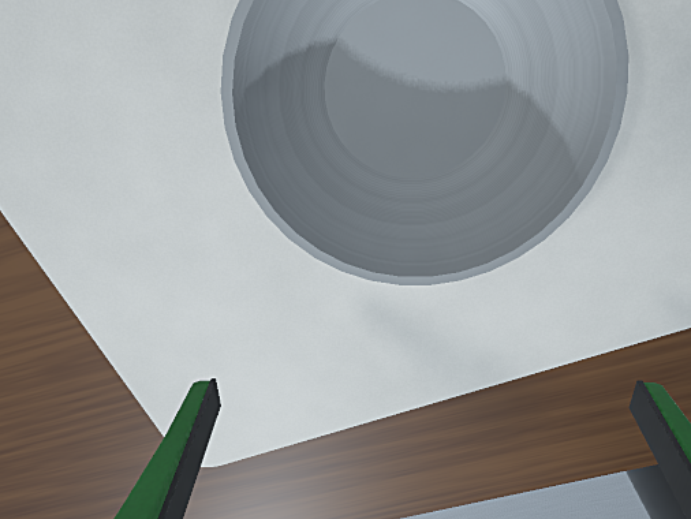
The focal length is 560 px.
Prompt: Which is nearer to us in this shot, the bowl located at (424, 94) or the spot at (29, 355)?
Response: the bowl located at (424, 94)

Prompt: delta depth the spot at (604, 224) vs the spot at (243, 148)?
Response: 0.040 metres

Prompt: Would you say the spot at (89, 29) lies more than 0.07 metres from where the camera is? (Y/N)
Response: Y

